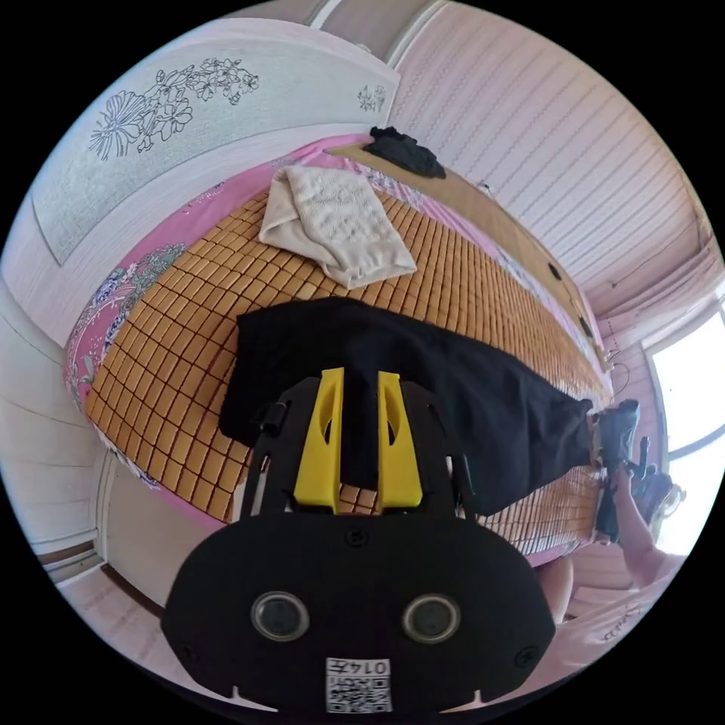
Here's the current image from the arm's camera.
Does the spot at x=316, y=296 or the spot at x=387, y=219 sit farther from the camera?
The spot at x=387, y=219

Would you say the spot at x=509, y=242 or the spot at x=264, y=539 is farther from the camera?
The spot at x=509, y=242

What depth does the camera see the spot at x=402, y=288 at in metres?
Approx. 0.452 m

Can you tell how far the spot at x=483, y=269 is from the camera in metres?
Approx. 0.634 m

